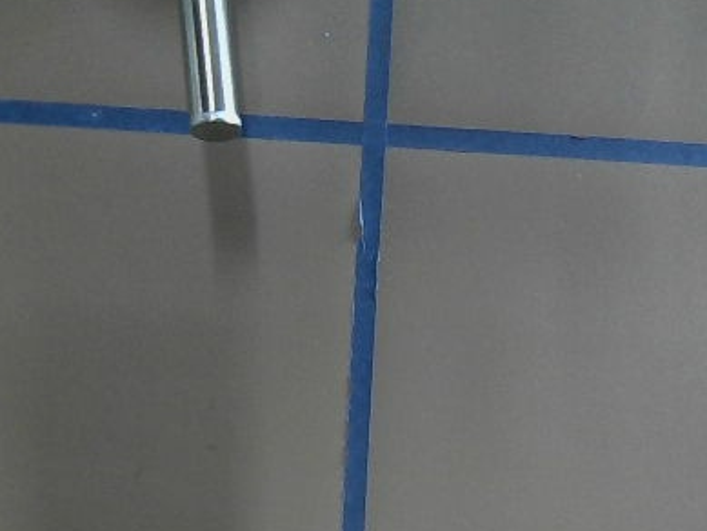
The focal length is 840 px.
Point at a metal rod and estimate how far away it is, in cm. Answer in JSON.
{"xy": [213, 108], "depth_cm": 30.0}
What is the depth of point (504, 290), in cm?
36.6
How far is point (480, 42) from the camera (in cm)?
36.4
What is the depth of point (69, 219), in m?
0.356
